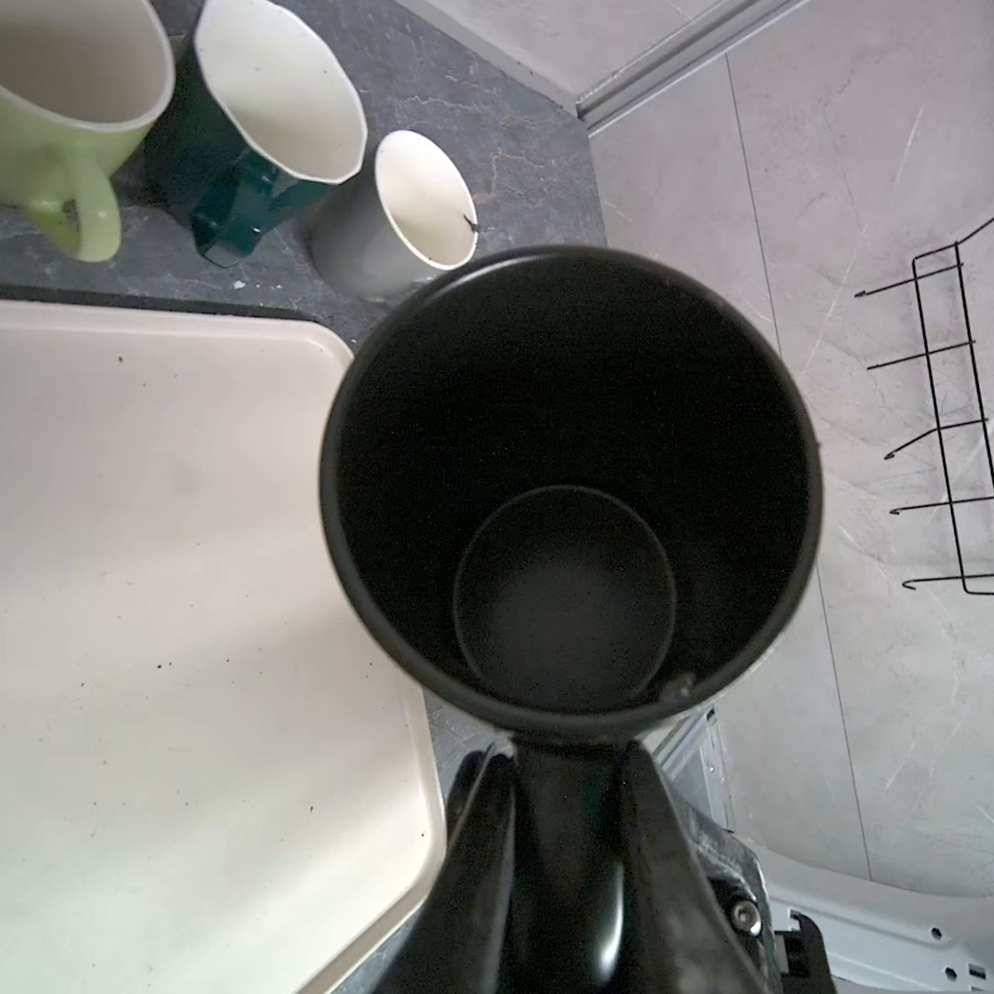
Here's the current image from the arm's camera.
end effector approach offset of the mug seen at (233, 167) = 23.9 centimeters
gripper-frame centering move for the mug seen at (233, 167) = Left: 16.3 centimeters and up: 9.1 centimeters
